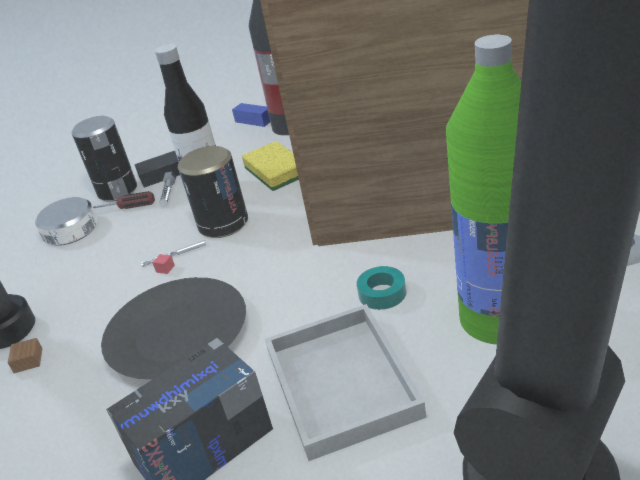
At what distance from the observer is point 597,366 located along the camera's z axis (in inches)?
18.30

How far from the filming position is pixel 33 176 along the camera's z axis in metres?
1.25

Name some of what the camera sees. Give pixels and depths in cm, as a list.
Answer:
- block (251,114): 125.4 cm
- sponge (272,165): 108.4 cm

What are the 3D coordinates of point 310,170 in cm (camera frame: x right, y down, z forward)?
(-1.2, -8.5, 86.8)

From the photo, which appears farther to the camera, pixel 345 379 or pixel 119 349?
pixel 119 349

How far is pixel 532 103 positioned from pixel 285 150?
77.6cm

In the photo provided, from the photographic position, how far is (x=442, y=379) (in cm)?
71.4

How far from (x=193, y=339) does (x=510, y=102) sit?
0.44 metres

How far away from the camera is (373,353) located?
0.76m

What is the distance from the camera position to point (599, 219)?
1.241ft

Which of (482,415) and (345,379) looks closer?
(482,415)

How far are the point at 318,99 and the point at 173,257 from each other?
0.31 m

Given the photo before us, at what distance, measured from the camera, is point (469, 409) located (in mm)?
500

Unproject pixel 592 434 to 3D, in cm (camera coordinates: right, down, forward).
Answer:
(18.8, 13.4, 48.9)

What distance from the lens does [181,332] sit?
0.83m

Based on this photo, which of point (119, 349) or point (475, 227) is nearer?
point (475, 227)

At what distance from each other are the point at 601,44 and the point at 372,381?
0.47 m

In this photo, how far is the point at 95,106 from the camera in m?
1.47
